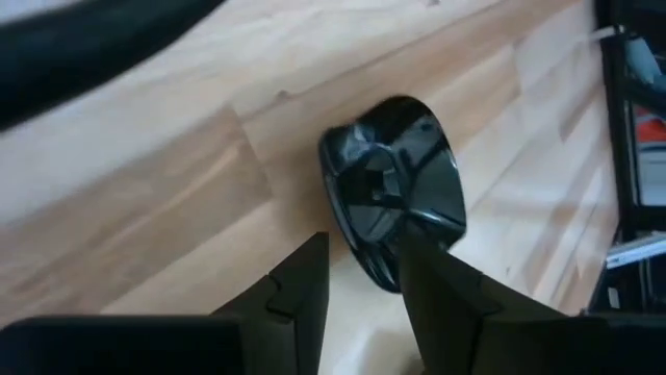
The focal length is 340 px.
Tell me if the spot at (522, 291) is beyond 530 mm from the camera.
No.
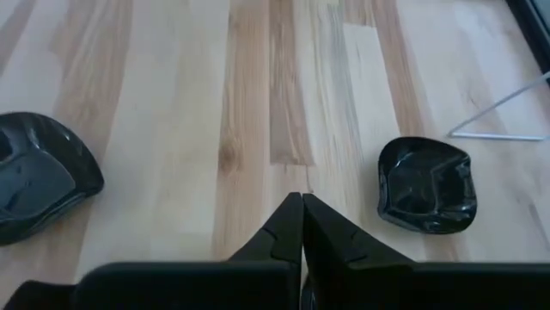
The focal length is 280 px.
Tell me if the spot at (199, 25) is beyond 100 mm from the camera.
Yes.
